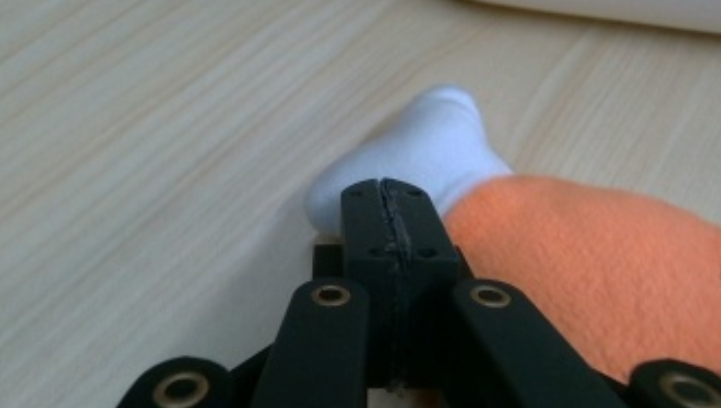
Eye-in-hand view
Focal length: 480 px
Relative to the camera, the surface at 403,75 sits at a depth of 16 centimeters.
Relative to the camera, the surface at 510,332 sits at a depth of 7 centimeters.
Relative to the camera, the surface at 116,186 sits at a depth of 13 centimeters.
